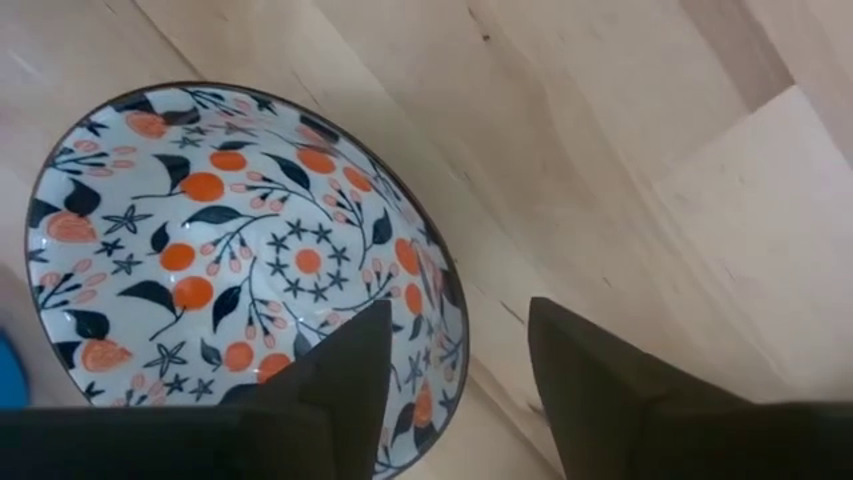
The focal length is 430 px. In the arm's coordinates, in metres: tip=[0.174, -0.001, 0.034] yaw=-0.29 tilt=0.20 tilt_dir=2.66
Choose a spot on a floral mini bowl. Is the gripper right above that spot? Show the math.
Floral mini bowl: at (229, 227)
Where the gripper would land: (480, 254)
Gap right in the image ≈ -0.086 m
Gap up in the image ≈ 0.009 m
Image right, in the arm's axes = (cos(yaw), sin(yaw)) = (cos(-0.29), sin(-0.29)) = (0.958, -0.286)
Image up, in the arm's axes = (-sin(yaw), cos(yaw)) = (0.286, 0.958)
Move = gap right * image right + gap up * image up = -0.086 * (0.958, -0.286) + 0.009 * (0.286, 0.958) = (-0.080, 0.033) m
Target = tip + move = (0.174, -0.001) + (-0.080, 0.033) = (0.094, 0.032) m
Distance to move = sqrt((-0.080)^2 + 0.033^2) = 0.087 m
Lined up (within 0.02 m)? 0.087 >= 0.02, so no
